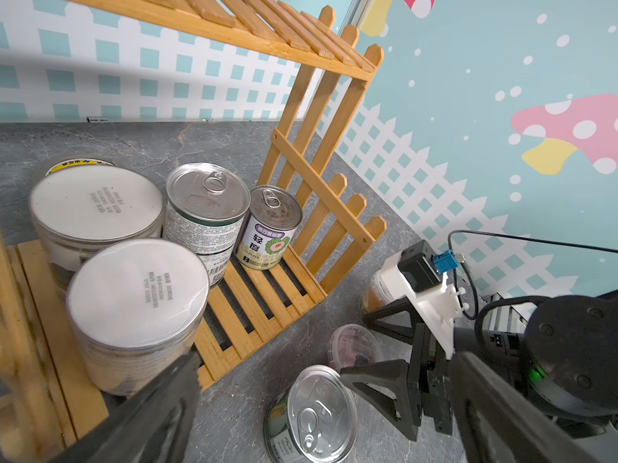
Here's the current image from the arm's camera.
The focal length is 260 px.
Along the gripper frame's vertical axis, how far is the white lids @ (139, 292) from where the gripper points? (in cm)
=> Go 3 cm down.
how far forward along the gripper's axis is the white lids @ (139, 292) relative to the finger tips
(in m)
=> 0.08 m more.
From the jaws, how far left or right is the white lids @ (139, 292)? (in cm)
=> Looks like 13 cm left.
